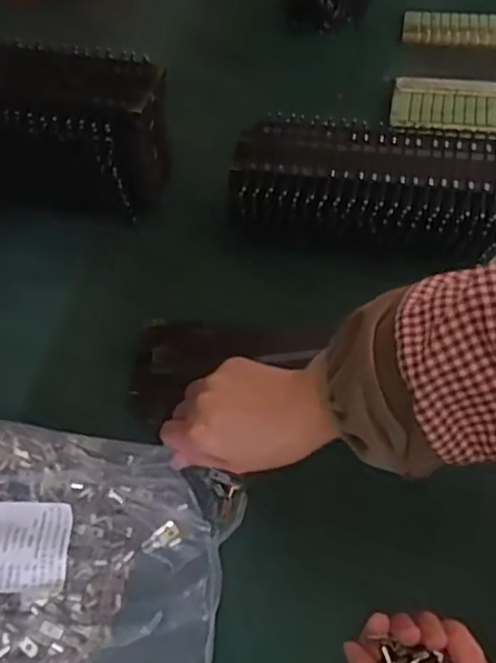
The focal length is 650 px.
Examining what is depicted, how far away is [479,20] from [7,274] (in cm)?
61.9

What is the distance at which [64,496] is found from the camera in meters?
0.53

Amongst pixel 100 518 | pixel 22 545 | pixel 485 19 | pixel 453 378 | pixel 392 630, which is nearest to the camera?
pixel 453 378

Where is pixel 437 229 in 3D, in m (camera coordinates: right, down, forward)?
(0.162, -0.087, 0.545)

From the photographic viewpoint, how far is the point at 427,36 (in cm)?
76.0

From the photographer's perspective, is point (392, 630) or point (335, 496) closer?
point (392, 630)

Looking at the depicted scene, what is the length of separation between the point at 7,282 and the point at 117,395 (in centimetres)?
19.7

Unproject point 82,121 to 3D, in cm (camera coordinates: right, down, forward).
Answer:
(-13.8, -17.5, 54.3)

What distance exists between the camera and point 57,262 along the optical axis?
66.3 cm

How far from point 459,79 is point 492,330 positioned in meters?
0.49

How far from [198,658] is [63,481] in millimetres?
170

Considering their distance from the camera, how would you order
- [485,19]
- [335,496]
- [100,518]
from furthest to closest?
[485,19], [335,496], [100,518]

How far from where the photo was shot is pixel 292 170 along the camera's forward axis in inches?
22.31

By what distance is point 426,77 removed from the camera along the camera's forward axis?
72.7cm

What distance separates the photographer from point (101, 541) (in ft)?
1.70

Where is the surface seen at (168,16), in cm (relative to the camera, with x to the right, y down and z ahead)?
(-10.5, -41.0, 82.9)

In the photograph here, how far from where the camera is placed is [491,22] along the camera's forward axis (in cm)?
76.1

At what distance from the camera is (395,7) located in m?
0.81

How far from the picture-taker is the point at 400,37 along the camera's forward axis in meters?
0.75

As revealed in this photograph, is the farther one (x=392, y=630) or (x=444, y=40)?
(x=444, y=40)

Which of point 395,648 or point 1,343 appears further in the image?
point 1,343

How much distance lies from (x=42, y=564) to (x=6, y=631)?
50 millimetres
